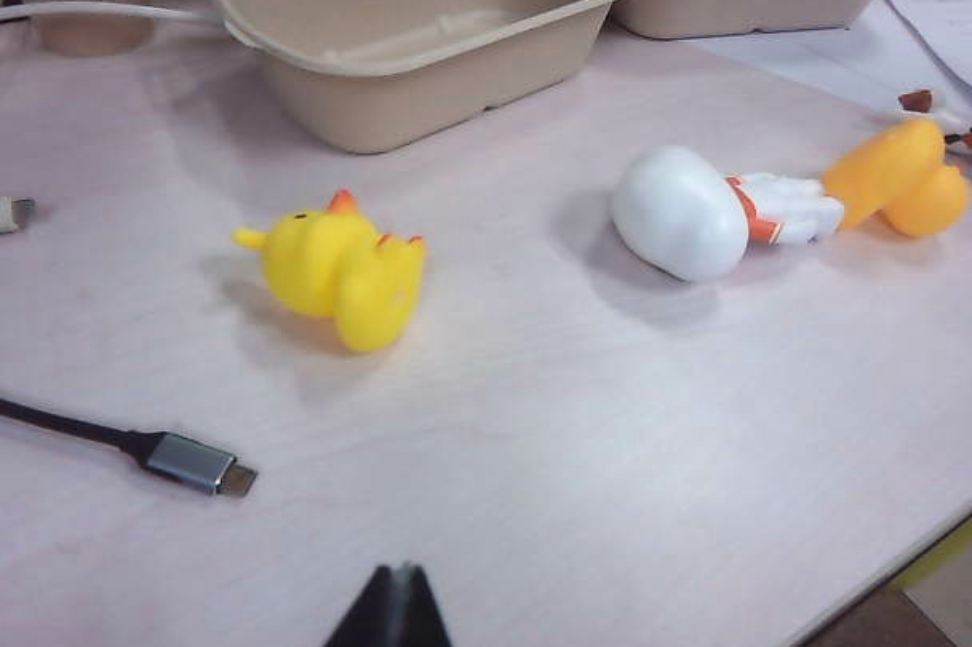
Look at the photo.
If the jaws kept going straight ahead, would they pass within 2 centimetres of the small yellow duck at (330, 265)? No.
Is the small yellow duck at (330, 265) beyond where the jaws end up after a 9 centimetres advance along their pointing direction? Yes.
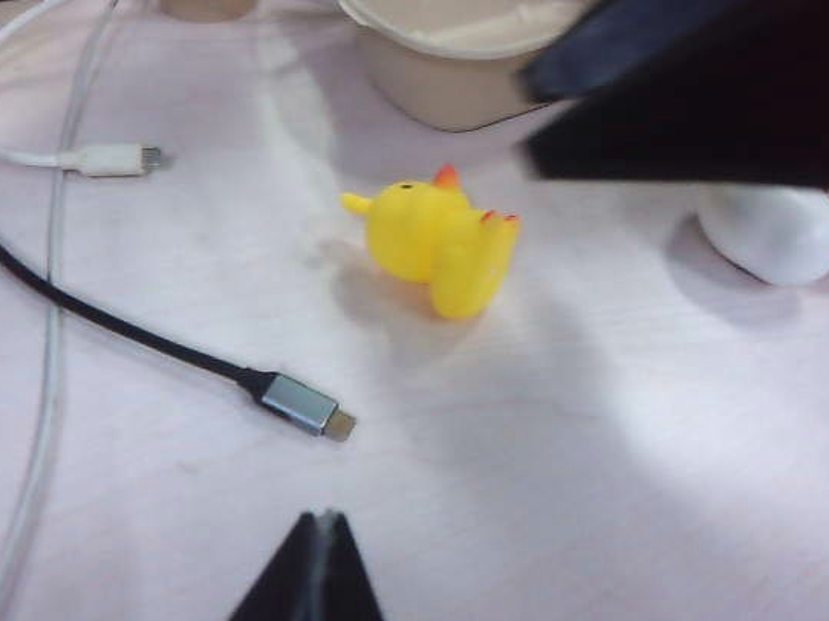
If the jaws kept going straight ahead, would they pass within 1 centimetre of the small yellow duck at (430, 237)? No.
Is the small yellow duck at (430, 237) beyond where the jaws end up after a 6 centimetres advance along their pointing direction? Yes.
